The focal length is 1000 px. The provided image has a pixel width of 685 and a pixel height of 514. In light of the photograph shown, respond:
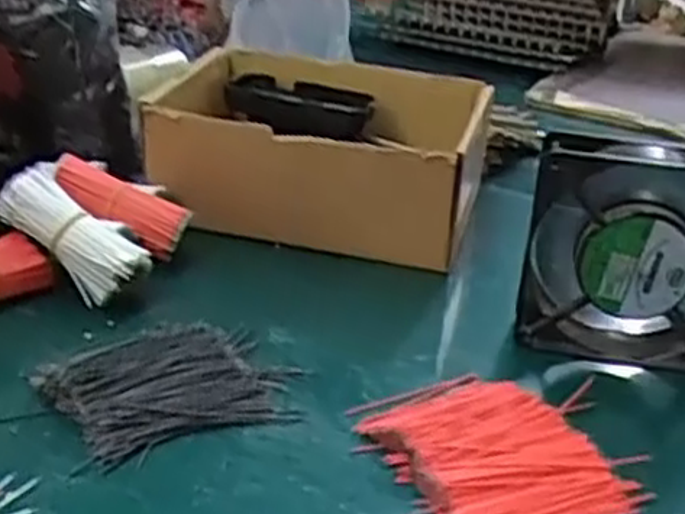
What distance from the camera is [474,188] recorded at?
0.793m

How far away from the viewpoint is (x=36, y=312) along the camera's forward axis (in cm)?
58.5

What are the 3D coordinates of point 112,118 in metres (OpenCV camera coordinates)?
(-0.167, -0.101, 0.733)

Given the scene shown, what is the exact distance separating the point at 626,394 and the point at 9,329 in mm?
351

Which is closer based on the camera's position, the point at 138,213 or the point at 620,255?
the point at 620,255

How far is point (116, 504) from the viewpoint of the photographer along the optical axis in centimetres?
42.9

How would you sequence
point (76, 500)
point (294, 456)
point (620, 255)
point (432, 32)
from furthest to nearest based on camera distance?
point (432, 32) → point (620, 255) → point (294, 456) → point (76, 500)

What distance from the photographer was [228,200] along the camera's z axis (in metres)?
0.695

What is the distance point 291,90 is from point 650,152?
357mm

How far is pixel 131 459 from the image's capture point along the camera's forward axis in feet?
1.501

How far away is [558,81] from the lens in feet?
3.910

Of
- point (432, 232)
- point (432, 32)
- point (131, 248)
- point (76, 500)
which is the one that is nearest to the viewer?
point (76, 500)

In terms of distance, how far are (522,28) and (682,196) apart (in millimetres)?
878

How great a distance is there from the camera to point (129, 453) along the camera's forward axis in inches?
18.11

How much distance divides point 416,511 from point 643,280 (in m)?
0.197

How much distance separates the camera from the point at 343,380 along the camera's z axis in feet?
1.763

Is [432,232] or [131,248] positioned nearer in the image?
[131,248]

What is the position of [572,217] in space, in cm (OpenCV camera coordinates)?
(13.0, -2.2, 56.8)

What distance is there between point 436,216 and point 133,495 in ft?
0.977

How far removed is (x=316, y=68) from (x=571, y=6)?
2.003 feet

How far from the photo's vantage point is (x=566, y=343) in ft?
1.896

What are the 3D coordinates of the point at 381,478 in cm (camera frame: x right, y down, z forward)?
(1.8, 10.3, 46.2)

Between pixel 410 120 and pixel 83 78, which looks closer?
pixel 83 78
